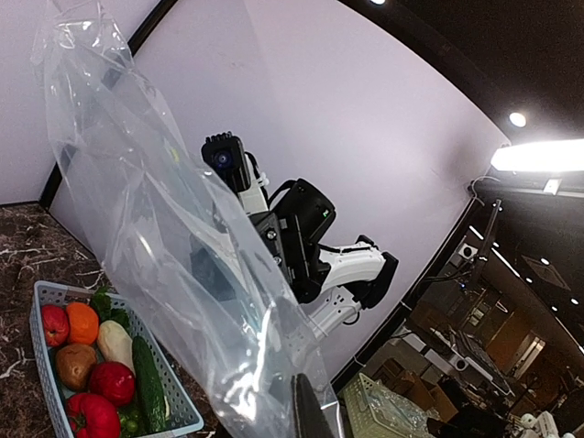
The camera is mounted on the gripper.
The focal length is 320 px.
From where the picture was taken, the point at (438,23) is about 1.8 m away.
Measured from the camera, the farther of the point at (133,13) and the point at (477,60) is the point at (477,60).
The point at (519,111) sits 2.0 m from the camera.
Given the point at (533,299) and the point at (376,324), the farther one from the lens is the point at (533,299).
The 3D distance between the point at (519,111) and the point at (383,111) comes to 2.1 m.
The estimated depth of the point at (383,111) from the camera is 0.7 m.
